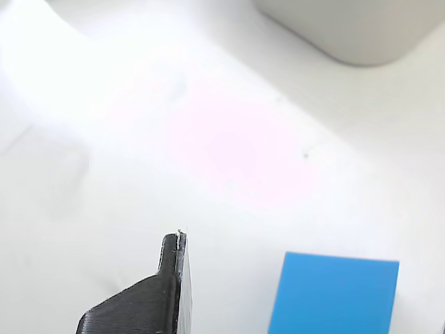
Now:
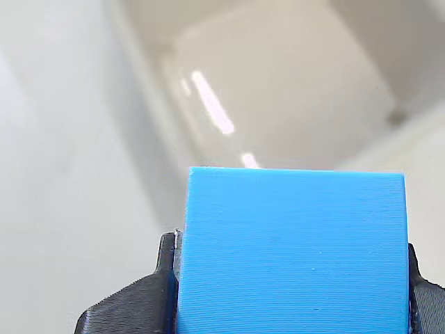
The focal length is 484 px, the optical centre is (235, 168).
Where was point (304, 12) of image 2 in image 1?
out of view
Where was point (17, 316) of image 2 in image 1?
[144, 245]
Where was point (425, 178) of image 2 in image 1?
out of view
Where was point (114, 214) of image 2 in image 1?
[247, 114]
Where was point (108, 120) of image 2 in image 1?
[222, 47]
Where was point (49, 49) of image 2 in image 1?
[148, 17]
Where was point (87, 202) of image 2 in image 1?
[216, 112]
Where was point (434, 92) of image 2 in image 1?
out of view
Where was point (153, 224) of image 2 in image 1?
[289, 112]
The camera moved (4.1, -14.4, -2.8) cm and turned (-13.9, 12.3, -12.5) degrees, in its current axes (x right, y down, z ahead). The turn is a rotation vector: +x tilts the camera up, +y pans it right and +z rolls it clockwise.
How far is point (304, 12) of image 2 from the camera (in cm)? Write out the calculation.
In image 1: out of view, so can't triangulate
Estimated depth ~ 37.7 cm
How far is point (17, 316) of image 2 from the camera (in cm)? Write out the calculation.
In image 1: (144, 245)
Lens distortion: too large to triangulate
Estimated depth ~ 29.1 cm
